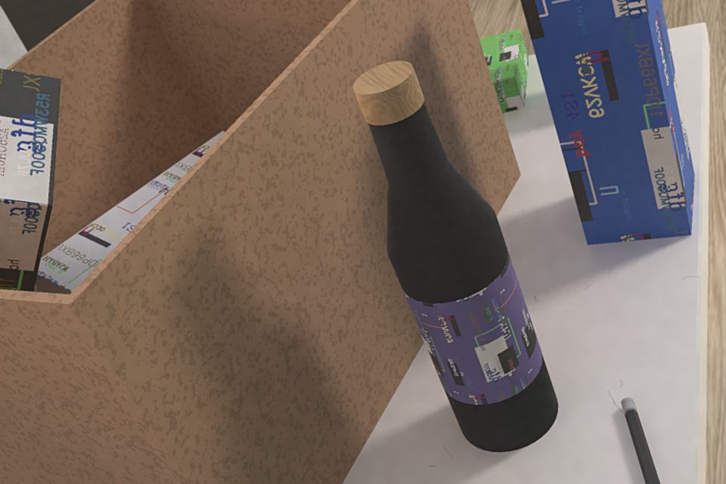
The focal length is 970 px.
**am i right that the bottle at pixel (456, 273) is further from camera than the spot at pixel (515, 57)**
no

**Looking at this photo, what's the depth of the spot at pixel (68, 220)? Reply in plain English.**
Its depth is about 774 mm.

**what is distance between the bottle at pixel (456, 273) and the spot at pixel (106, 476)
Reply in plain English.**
Straight line: 214 mm.

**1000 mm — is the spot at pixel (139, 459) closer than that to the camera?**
yes

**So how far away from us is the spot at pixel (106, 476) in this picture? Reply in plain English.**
It's about 516 mm away.

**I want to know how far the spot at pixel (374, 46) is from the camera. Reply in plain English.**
It's roughly 602 mm from the lens.

